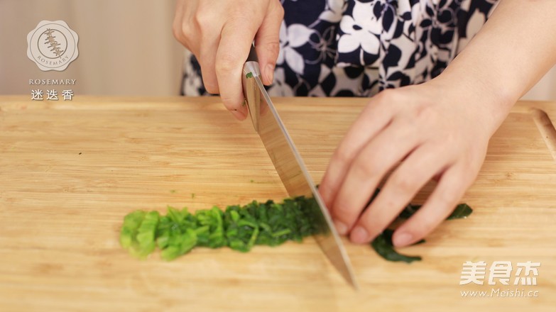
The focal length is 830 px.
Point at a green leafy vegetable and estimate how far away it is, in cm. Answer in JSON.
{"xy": [242, 228], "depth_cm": 55.8}
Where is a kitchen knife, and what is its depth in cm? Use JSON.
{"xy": [290, 164], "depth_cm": 58.3}
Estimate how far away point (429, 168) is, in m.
0.531
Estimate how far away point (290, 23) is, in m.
0.730
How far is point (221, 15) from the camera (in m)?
0.646
